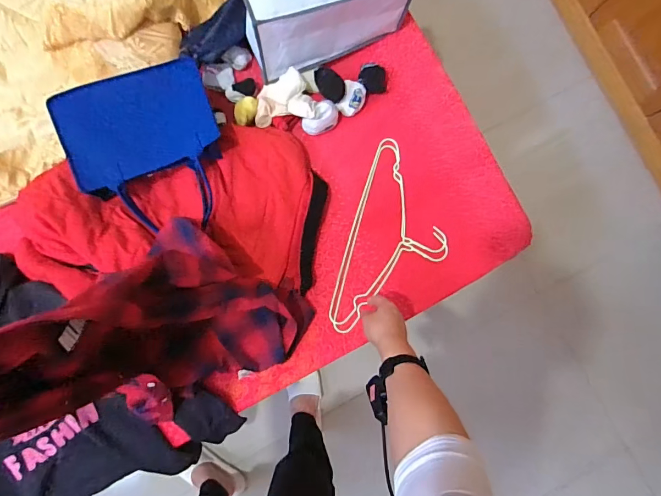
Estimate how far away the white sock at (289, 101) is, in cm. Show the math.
Edge pixels: (257, 101), (315, 101)
Physical size ≈ 12.7 cm
Size in the image = 315 - 257 = 58 px
Focal length ≈ 390 px
Depth = focal length * physical size / size in the image = 390 * 12.7 / 58 = 85.4 cm
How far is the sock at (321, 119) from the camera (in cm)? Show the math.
Edge pixels: (335, 105), (307, 134)
Physical size ≈ 9.0 cm
Size in the image = sqrt((335 - 307)^2 + (134 - 105)^2) = 40 px
Depth = focal length * physical size / size in the image = 390 * 9.0 / 40 = 87.8 cm
